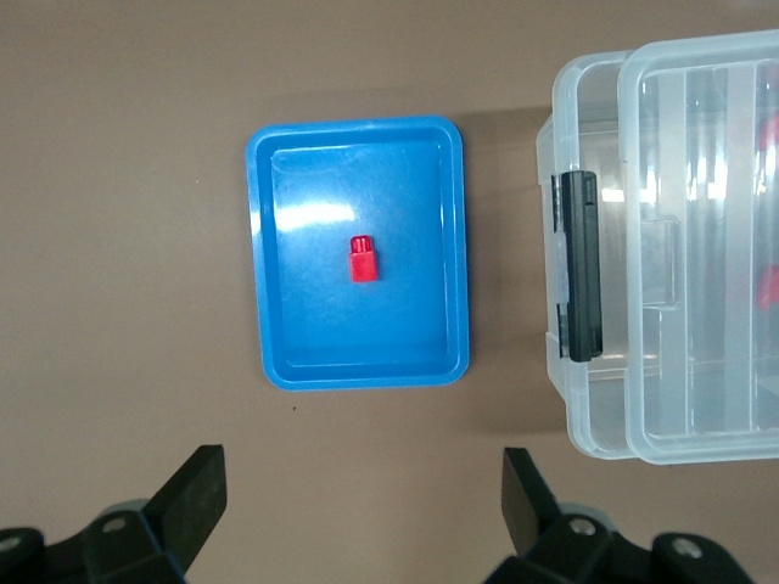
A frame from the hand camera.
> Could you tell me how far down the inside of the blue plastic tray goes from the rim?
approximately 28 mm
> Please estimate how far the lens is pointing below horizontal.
approximately 83 degrees
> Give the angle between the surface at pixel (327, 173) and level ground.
approximately 1 degree
